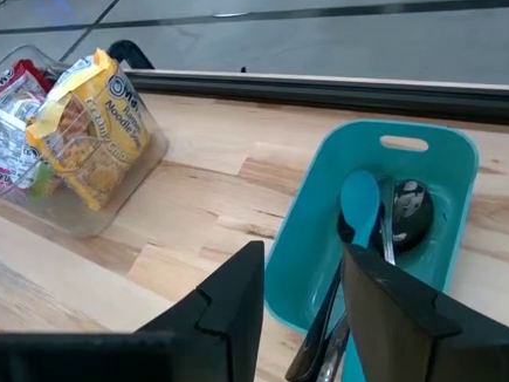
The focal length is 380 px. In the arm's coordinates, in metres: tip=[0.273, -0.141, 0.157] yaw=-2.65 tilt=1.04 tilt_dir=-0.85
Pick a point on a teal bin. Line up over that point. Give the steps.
Teal bin: at (369, 144)
Going straight down, the gripper lands at: (386, 376)
Error right in the picture ≈ 0.019 m, after correcting for the viewing angle (in raw pixels, the point is left of the landing spot)
Error up in the picture ≈ 0.153 m
Picture right, in the arm's axes = (cos(yaw), sin(yaw)) = (cos(-2.65), sin(-2.65)) = (-0.882, -0.472)
Picture up, in the arm's axes = (-sin(yaw), cos(yaw)) = (0.472, -0.882)
Move = error right · picture right + error up · picture up = 0.019 · (-0.882, -0.472) + 0.153 · (0.472, -0.882) = (0.055, -0.144) m
New position = tip + move = (0.273, -0.141) + (0.055, -0.144) = (0.328, -0.285) m
Distance to move = √(0.055² + (-0.144)²) = 0.154 m
Lined up before the move (within 0.02 m)? 0.154 ≥ 0.02, so no
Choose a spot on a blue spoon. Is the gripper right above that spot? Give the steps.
Blue spoon: at (358, 198)
Going straight down, the gripper lands at: (386, 376)
Error right in the picture ≈ 0.003 m
Error up in the picture ≈ 0.121 m
Picture right, in the arm's axes = (cos(yaw), sin(yaw)) = (cos(-2.65), sin(-2.65)) = (-0.882, -0.472)
Picture up, in the arm's axes = (-sin(yaw), cos(yaw)) = (0.472, -0.882)
Move = error right · picture right + error up · picture up = 0.003 · (-0.882, -0.472) + 0.121 · (0.472, -0.882) = (0.054, -0.108) m
New position = tip + move = (0.273, -0.141) + (0.054, -0.108) = (0.327, -0.249) m
Distance to move = √(0.054² + (-0.108)²) = 0.121 m
Lined up (within 0.02 m)? 0.121 ≥ 0.02, so no
